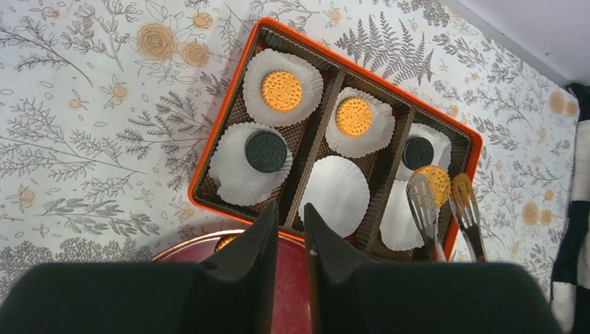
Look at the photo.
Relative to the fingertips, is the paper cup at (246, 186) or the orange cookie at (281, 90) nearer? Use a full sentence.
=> Looking at the paper cup at (246, 186) and the orange cookie at (281, 90), the one closer to the robot's fingers is the paper cup.
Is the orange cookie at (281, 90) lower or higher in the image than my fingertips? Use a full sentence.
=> In the image, the orange cookie at (281, 90) appears higher than the fingertips.
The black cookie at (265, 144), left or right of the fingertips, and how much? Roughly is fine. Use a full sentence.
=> Relative to the jaws, the side-to-side position of the black cookie at (265, 144) is 3 cm left.
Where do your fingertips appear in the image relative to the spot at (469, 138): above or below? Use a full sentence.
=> In the image, the fingertips are below the spot at (469, 138).
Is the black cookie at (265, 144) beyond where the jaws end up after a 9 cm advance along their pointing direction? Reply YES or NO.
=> YES.
